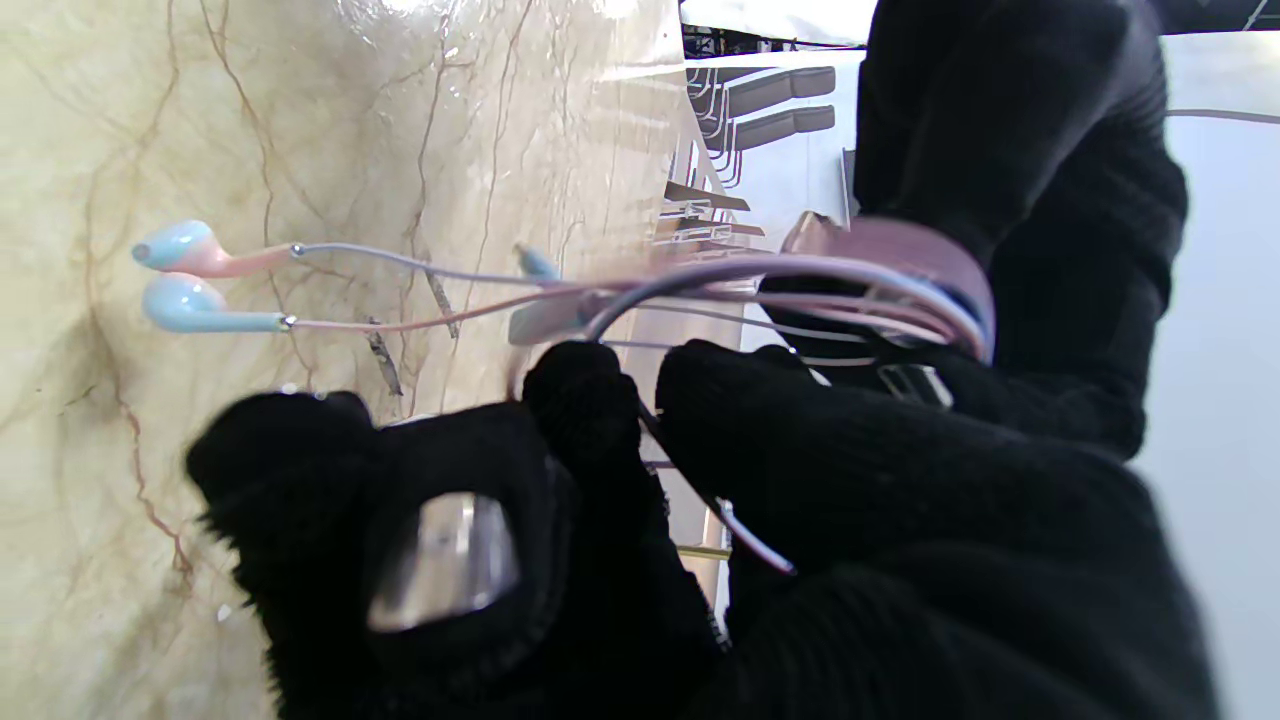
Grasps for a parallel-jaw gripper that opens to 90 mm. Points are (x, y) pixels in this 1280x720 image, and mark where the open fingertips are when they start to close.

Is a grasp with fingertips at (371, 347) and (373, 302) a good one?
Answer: No

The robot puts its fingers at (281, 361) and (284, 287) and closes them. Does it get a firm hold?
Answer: Yes

